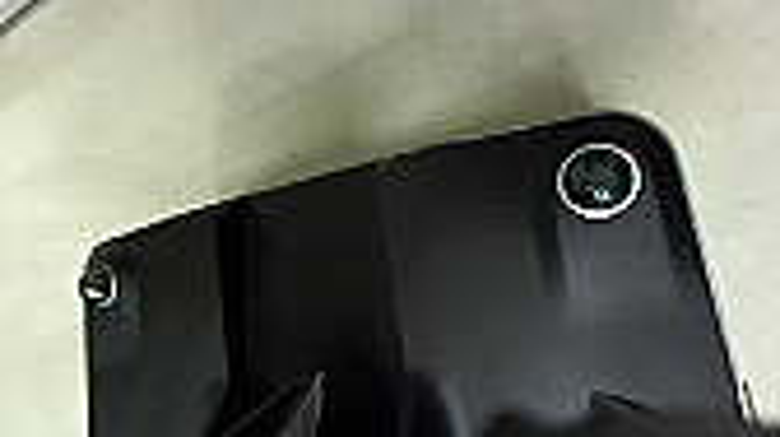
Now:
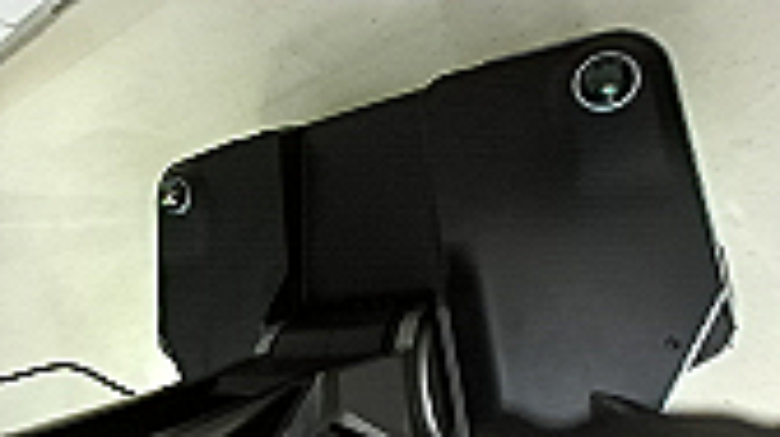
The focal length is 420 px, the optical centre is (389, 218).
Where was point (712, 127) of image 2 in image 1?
[715, 184]
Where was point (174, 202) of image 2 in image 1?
[98, 294]
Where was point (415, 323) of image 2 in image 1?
out of view
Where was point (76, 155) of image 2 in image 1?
[19, 198]
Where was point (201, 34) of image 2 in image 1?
[148, 68]
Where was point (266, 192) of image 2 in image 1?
[202, 285]
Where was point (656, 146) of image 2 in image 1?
[662, 262]
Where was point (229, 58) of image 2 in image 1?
[179, 94]
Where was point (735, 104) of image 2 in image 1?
[741, 159]
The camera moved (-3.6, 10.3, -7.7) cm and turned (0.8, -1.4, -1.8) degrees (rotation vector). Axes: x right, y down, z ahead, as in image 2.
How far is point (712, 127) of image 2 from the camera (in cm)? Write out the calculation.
Match in image 1: (715, 184)
Lens distortion: small
Without the rotation = (715, 184) rotated by (-0.8, 1.4, 1.8) degrees = (732, 200)
Shift in y = 200 - 127 = 73 px
Pixels from centre = 200 - 218 = -18 px
Depth = (focal length * move down - pixels from centre * move ahead) / shift = (420 * 10.3 - (-18) * (-7.7)) / 73 = (4326 - 138.6) / 73 = 4187.4 / 73 = 57.4 cm
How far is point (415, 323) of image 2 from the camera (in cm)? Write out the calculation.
Match in image 1: out of view, so can't triangulate
Estimated depth ~ 36.1 cm
